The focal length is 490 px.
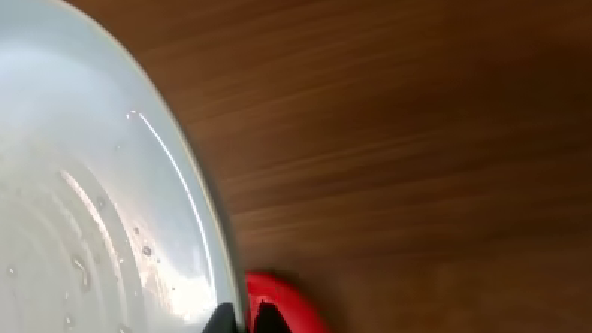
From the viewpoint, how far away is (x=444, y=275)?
0.280 m

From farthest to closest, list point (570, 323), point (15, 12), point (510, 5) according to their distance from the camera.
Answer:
point (510, 5) > point (570, 323) > point (15, 12)

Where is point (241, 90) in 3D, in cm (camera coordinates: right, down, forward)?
(-3.8, -5.2, 32.6)

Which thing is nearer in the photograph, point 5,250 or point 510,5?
point 5,250

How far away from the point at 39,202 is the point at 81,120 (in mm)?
27

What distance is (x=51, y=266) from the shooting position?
0.129 metres

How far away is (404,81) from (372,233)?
93mm

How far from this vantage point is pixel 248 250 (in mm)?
309

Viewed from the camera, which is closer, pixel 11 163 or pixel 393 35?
pixel 11 163

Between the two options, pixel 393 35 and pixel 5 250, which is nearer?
pixel 5 250

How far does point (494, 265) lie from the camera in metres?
0.274

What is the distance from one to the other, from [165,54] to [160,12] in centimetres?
3.4

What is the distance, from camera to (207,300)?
0.118 m

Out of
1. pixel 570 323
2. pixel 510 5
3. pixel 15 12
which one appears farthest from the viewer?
pixel 510 5

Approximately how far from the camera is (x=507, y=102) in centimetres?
28.3

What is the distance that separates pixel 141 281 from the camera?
12.3cm

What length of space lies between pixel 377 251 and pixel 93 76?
20.8 cm

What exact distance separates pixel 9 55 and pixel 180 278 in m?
0.080

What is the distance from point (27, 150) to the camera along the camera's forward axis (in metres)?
0.130

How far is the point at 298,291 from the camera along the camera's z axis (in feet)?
0.971

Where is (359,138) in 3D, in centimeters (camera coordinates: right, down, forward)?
(3.8, -1.8, 30.2)

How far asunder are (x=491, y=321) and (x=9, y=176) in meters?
0.245

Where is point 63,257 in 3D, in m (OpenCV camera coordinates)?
(-0.064, 0.025, 0.128)
